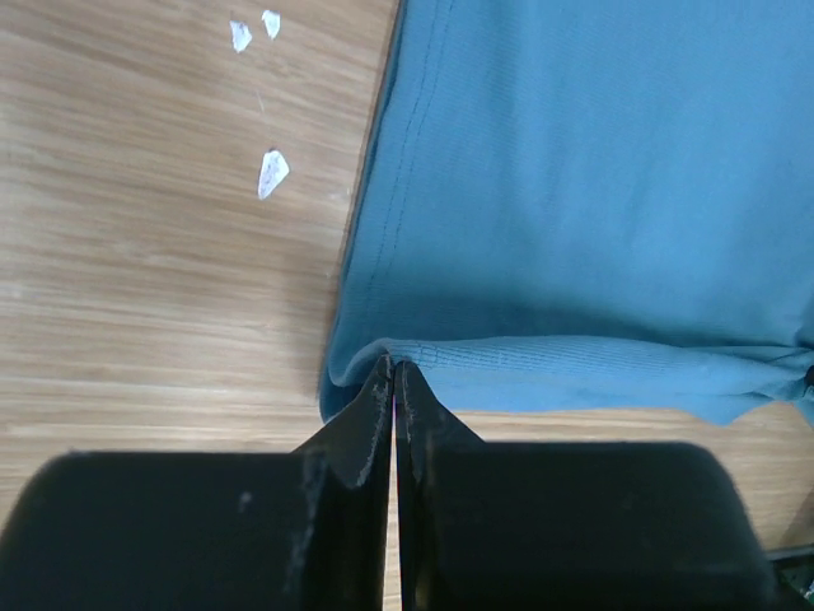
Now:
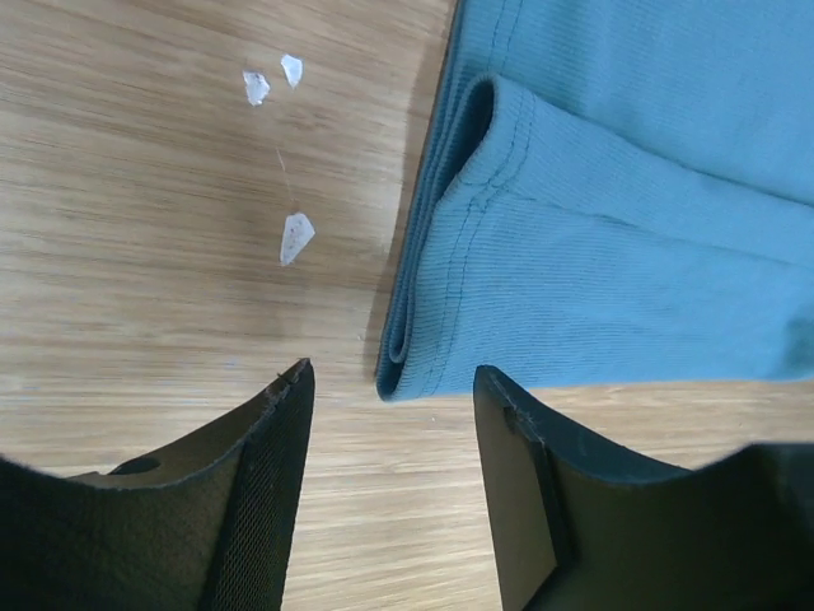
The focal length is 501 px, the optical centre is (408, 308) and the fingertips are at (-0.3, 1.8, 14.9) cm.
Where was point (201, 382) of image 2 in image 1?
[181, 306]
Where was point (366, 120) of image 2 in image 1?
[334, 72]
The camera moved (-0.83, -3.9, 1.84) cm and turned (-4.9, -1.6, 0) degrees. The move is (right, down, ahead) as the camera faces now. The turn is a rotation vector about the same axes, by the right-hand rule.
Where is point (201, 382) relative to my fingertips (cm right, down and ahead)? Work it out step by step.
Same point in image 1: (181, 306)
Lens distortion: small
Corrected for the turn = (181, 306) rotated by (4.9, 1.6, 0) degrees = (197, 263)
Disparity in y = 263 − 382 = -119 px
Pixels from centre = 263 − 308 = -45 px
Depth = (focal length × move down − pixels from centre × move ahead) ÷ disparity = (501 × (-3.9) − (-45) × 1.84) ÷ (-119) = (-1953.9 − (-82.8)) ÷ (-119) = -1871.1 ÷ (-119) = 15.7 cm
Right of the camera = (x − centre x) × depth ÷ focal length = (201 − 408) × 15.7 ÷ 501 = -6.5 cm
Down from the camera = (y − centre y) × depth ÷ focal length = (382 − 308) × 15.7 ÷ 501 = 2.3 cm
From the fingertips = (right, down, depth) − fingertips = (-6.5, 2.3, 15.7) − (-0.3, 1.8, 14.9) = (-6.2, 0.5, 0.8) cm
Between the fingers? no
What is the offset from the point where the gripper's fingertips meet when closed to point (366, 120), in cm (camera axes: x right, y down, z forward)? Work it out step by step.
Same point in image 1: (334, 72)
Lens distortion: small
Corrected for the turn = (334, 72) rotated by (4.9, 1.6, 0) degrees = (345, 18)
Disparity in y = 18 − 120 = -102 px
Pixels from centre = 18 − 308 = -290 px
Depth = (focal length × move down − pixels from centre × move ahead) ÷ disparity = (501 × (-3.9) − (-290) × 1.84) ÷ (-102) = (-1953.9 − (-533.6)) ÷ (-102) = -1420.3 ÷ (-102) = 13.9 cm
Right of the camera = (x − centre x) × depth ÷ focal length = (366 − 408) × 13.9 ÷ 501 = -1.2 cm
Down from the camera = (y − centre y) × depth ÷ focal length = (120 − 308) × 13.9 ÷ 501 = -5.2 cm
From the fingertips = (right, down, depth) − fingertips = (-1.2, -5.2, 13.9) − (-0.3, 1.8, 14.9) = (-0.9, -7.0, -1.0) cm
Between the fingers? no
